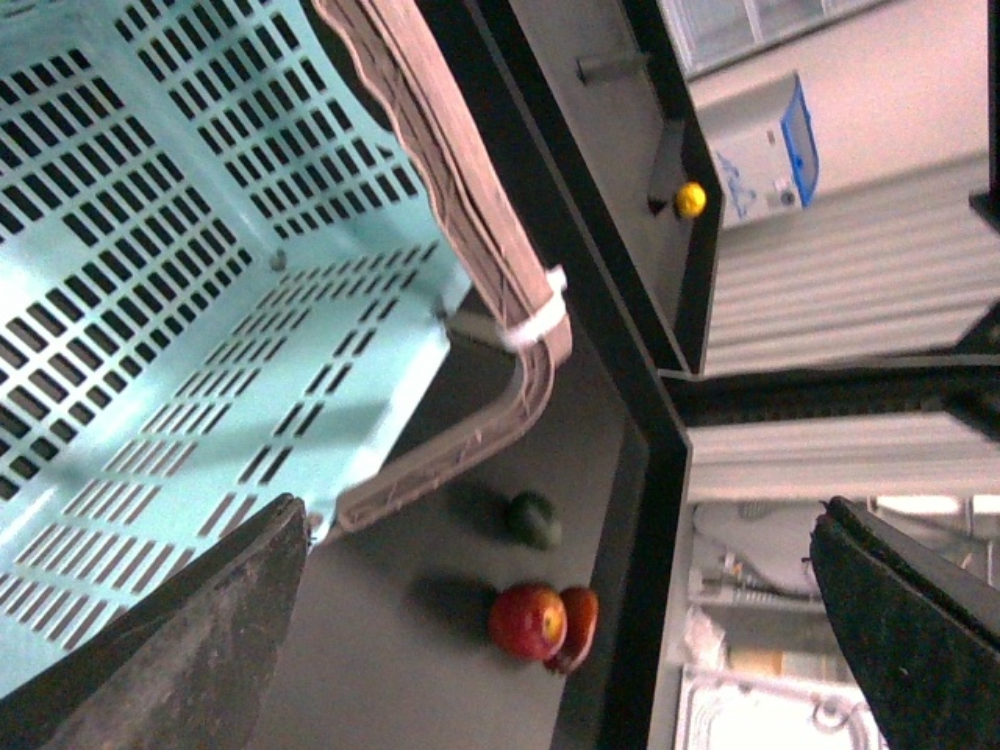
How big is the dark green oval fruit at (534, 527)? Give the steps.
True size ≈ 6.2 cm
Opposite edges: (534, 492), (534, 547)
Size in pixels = 547 − 492 = 55 px
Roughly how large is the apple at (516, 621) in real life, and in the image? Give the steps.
True size ≈ 8.1 cm
Opposite edges: (489, 621), (566, 621)
Size in pixels = 566 − 489 = 77 px
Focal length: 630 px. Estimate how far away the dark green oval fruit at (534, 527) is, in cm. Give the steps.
Distance = focal length × true size ÷ size in pixels = 630 × 6.2 ÷ 55 = 71.0 cm
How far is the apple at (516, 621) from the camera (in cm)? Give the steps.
Distance = focal length × true size ÷ size in pixels = 630 × 8.1 ÷ 77 = 66.3 cm
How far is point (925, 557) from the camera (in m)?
0.081
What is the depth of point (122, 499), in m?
0.337
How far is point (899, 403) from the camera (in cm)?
92.0
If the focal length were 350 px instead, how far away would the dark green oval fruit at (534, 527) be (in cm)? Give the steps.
Distance = focal length × true size ÷ size in pixels = 350 × 6.2 ÷ 55 = 39.5 cm
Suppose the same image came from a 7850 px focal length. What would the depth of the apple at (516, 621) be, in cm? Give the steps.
Distance = focal length × true size ÷ size in pixels = 7850 × 8.1 ÷ 77 = 825.8 cm
